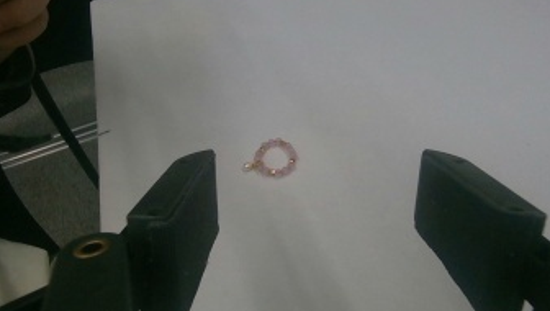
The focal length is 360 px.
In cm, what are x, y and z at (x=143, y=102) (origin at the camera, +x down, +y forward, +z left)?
(-4.0, 26.6, 9.8)

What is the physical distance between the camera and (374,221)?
0.188 meters

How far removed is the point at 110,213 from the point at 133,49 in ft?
0.539

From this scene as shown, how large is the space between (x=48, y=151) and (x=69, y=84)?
0.303m

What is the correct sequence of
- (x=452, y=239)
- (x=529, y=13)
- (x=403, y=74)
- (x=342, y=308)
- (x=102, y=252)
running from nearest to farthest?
1. (x=102, y=252)
2. (x=452, y=239)
3. (x=342, y=308)
4. (x=403, y=74)
5. (x=529, y=13)

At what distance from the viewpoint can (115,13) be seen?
1.152 ft

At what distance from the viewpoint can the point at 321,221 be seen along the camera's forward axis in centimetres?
19.1

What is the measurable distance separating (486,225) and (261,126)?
0.177 metres

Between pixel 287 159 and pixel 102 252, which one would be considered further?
pixel 287 159

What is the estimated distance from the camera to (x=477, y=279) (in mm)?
78

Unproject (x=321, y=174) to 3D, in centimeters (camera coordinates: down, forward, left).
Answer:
(1.1, 21.0, -2.7)

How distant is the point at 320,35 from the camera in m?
0.296

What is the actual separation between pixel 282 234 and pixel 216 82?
137 mm

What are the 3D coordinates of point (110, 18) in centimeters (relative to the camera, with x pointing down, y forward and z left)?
(-13.4, 34.6, 16.1)

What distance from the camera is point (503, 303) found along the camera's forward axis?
0.241 ft

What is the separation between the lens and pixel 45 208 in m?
1.039

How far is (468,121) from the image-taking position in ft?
0.729

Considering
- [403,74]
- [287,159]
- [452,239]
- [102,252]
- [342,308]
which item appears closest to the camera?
[102,252]

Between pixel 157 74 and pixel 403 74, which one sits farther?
pixel 157 74

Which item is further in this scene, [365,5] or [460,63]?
[365,5]

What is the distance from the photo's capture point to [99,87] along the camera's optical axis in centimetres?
28.2

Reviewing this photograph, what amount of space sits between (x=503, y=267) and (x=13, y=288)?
0.916ft
